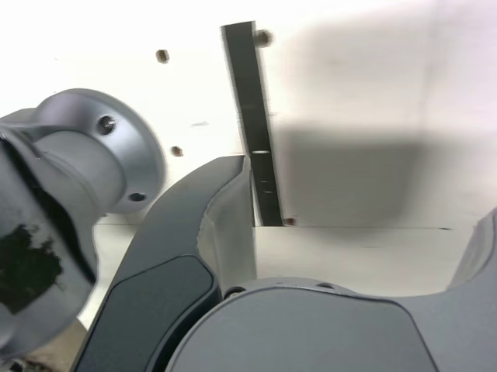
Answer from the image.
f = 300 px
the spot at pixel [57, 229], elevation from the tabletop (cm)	9
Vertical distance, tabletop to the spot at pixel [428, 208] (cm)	0
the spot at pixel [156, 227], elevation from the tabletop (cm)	13
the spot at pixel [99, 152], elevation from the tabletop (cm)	3
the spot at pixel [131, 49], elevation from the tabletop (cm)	0
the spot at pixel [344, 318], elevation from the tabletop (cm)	15
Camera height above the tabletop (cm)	19
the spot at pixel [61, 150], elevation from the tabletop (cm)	5
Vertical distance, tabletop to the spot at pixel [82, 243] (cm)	8
